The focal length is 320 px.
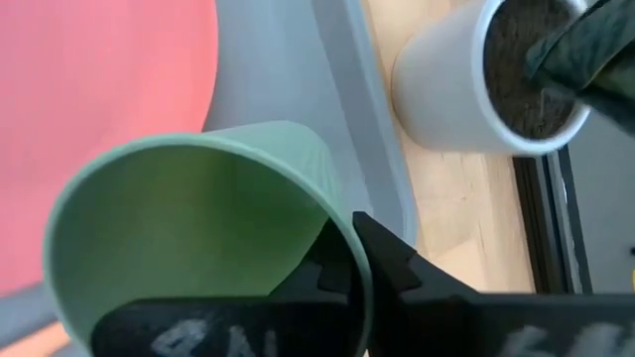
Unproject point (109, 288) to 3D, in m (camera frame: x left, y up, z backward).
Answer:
(0.058, -0.031, -0.090)

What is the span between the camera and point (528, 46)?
6.61 inches

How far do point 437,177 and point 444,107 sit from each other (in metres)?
0.069

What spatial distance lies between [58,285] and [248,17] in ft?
0.529

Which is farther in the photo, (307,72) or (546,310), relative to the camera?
(307,72)

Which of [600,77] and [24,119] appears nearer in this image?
[600,77]

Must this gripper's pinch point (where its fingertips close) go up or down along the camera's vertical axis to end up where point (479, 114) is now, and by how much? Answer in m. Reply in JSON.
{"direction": "up", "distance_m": 0.052}

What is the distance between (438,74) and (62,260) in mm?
185

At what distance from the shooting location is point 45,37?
0.153 meters

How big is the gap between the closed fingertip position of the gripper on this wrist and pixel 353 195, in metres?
0.105

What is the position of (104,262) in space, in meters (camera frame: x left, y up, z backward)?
(0.060, -0.023, -0.090)

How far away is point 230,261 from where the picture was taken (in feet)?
0.439

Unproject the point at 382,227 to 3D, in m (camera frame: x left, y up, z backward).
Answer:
(-0.020, -0.014, -0.096)

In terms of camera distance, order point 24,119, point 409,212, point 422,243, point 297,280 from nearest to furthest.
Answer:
point 297,280 → point 24,119 → point 409,212 → point 422,243

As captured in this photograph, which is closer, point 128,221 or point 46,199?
point 128,221

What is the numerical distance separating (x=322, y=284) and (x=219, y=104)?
0.482 ft

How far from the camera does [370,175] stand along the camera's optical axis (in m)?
0.208

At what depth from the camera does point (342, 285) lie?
2.46 inches

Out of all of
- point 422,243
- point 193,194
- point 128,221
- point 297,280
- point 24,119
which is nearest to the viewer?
point 297,280

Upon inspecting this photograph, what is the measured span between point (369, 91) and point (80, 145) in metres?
0.156

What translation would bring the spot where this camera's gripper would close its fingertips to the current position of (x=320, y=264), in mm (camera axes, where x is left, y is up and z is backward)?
(10, 0, 39)

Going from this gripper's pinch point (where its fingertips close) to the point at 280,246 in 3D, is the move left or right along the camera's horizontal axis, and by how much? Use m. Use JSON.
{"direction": "left", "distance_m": 0.028}

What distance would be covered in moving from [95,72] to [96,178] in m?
0.116

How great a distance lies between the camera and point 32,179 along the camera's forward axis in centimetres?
15.5

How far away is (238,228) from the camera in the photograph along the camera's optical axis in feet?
0.495

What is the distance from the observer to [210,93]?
161 millimetres

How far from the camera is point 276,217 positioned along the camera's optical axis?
0.166 metres
